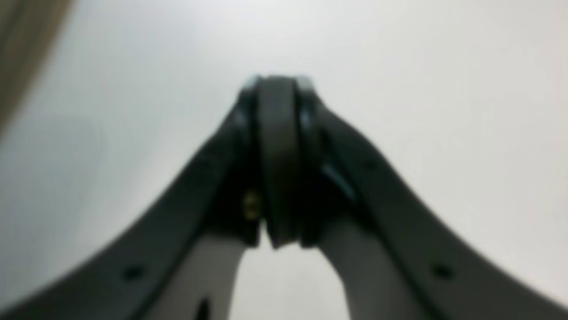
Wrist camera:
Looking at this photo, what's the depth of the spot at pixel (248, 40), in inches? Roughly 8.9in from the viewpoint.
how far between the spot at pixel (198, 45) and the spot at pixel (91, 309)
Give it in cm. Somewhere around 19.5cm.
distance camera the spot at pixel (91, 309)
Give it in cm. The camera is 5.3cm from the spot at pixel (91, 309).
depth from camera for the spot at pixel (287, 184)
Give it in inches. Its depth is about 3.7in.
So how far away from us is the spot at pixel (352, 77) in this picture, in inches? Roughly 8.6in from the viewpoint.
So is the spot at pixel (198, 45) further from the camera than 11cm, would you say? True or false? true
